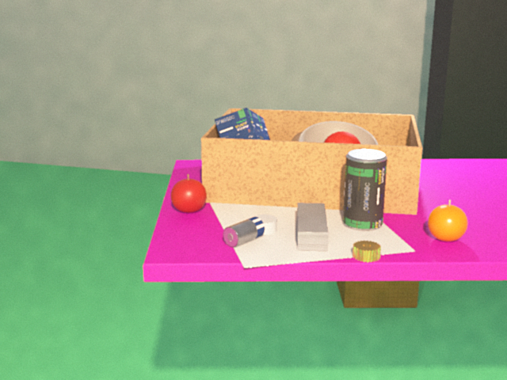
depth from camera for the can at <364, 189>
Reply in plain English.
That's 3.7 feet.
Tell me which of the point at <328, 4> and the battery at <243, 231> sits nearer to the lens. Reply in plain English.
The battery at <243, 231> is nearer.
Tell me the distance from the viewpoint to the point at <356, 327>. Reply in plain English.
8.4 feet or so.
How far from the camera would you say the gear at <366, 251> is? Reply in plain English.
Looks like 3.4 feet.
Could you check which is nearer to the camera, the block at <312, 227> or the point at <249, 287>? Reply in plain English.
The block at <312, 227>, I think.
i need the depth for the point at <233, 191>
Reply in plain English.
Maybe 4.1 feet.
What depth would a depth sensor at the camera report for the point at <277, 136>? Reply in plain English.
4.8 feet, roughly.
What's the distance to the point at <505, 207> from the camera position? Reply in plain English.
It's roughly 4.1 feet from the lens.
